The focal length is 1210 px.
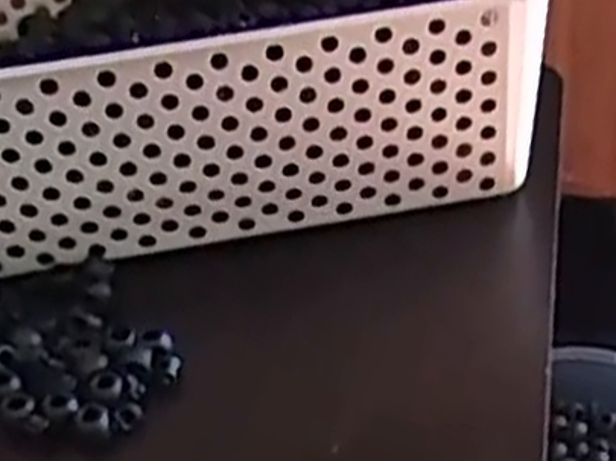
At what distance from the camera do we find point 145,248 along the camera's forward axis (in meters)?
0.548

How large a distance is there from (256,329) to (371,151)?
0.111 metres

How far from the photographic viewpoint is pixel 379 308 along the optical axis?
583mm

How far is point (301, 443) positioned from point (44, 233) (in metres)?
0.172

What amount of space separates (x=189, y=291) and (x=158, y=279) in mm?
16

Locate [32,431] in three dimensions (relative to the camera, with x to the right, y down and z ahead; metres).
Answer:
(-0.105, 0.077, 0.472)

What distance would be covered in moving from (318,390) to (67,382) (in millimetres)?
152

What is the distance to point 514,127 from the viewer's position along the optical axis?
53.7 cm

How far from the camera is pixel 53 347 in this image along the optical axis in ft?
1.640

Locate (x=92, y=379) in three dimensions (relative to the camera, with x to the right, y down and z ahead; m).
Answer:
(-0.085, 0.059, 0.484)

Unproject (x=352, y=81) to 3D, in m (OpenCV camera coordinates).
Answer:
(0.018, -0.062, 0.499)

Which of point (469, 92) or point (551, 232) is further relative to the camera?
point (551, 232)

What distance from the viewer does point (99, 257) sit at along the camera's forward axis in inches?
21.44

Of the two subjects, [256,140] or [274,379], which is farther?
[274,379]

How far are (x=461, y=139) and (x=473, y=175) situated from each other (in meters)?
0.025

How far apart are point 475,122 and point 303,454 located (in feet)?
0.646

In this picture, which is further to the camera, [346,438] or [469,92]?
[346,438]

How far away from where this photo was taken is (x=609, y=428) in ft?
2.434

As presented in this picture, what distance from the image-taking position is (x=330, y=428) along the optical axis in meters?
0.607

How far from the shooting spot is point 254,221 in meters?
0.545

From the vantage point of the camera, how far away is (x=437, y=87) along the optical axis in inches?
20.03
